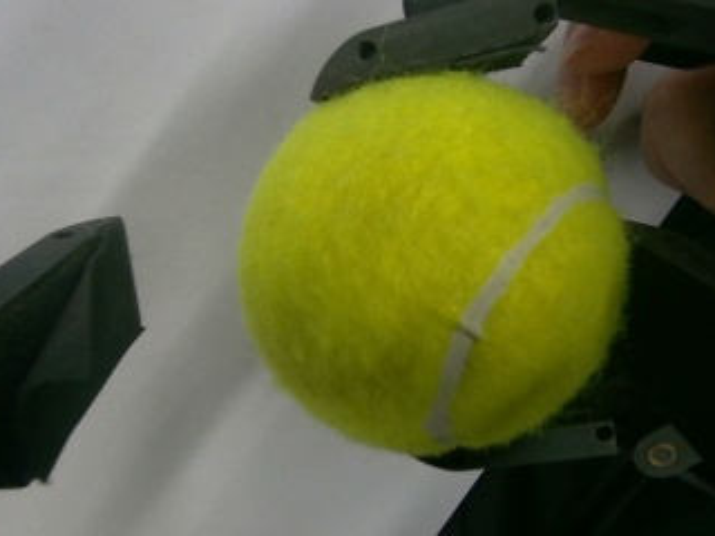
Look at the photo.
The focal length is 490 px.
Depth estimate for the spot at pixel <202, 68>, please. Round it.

Close to 14 centimeters.

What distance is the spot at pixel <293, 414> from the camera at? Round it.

It's about 17 centimeters away.

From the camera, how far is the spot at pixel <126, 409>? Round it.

Depth: 15 centimeters.

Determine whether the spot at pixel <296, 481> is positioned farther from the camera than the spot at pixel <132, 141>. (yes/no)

yes

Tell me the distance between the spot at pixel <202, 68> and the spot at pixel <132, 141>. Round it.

It comes to 3 centimeters.

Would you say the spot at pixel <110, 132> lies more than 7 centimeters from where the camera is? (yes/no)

yes

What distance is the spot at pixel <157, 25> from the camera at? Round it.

About 13 centimeters.

